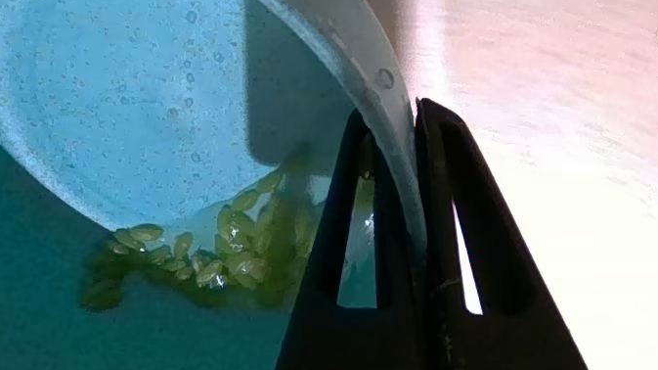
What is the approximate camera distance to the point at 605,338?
38.6cm

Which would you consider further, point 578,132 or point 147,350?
point 578,132

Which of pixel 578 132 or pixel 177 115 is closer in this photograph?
pixel 177 115

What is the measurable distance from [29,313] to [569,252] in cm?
30.5

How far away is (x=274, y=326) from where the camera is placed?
0.181m

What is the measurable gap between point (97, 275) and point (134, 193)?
26 mm

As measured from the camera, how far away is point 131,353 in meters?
0.177

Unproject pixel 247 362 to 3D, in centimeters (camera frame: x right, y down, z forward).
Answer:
(-2.2, 4.9, 17.7)

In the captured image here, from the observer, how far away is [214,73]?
0.160 metres

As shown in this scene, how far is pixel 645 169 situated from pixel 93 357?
0.302m

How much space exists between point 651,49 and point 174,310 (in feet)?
0.931

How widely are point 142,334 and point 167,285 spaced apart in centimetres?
1.5

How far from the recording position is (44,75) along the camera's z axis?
162mm

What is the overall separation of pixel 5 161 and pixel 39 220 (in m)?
0.019

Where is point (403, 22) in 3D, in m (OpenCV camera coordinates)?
(0.043, -0.094, 0.355)

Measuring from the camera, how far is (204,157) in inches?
6.96

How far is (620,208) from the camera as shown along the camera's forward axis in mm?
359

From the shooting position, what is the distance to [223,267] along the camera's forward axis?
0.601 feet

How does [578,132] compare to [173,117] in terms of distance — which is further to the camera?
[578,132]

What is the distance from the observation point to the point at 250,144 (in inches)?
6.74

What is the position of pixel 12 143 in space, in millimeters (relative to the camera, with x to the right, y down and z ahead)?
(-86, -12, 172)
